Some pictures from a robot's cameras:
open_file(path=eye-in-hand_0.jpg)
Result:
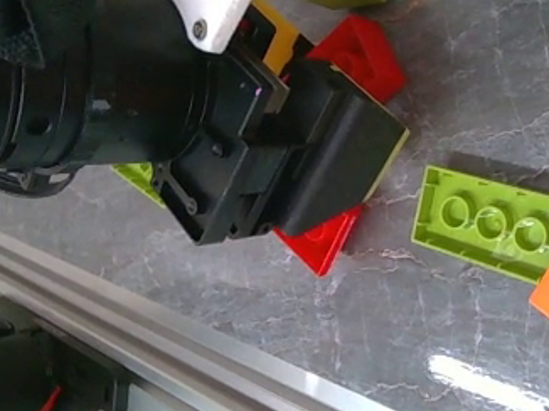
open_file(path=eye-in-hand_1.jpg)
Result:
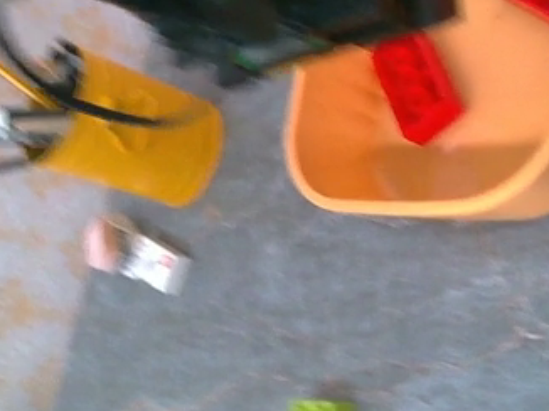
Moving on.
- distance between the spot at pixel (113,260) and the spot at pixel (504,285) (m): 0.336
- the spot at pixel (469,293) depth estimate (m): 0.323
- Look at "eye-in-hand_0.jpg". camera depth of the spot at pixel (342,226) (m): 0.276
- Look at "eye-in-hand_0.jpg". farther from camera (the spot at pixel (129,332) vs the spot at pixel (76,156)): spot at pixel (129,332)
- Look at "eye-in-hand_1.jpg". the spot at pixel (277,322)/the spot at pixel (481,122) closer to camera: spot at pixel (481,122)
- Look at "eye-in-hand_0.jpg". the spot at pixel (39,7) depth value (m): 0.140
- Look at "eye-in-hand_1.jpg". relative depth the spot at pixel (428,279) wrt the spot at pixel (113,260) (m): -0.202
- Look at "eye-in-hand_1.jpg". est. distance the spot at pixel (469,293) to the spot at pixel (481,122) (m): 0.091
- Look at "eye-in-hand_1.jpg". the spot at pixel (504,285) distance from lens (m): 0.309
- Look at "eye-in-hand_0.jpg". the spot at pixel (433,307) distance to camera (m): 0.267
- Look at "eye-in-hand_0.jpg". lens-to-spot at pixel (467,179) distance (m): 0.243
